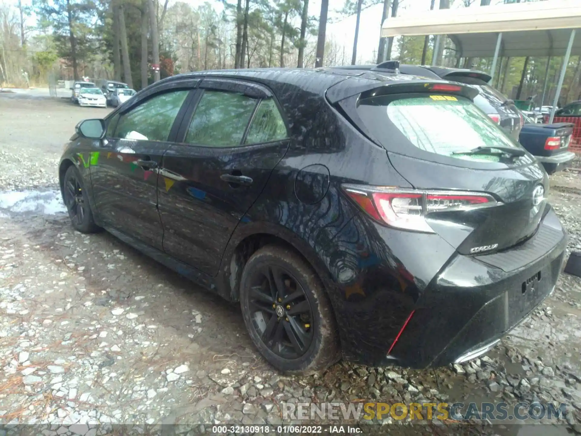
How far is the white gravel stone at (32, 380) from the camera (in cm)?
241.4
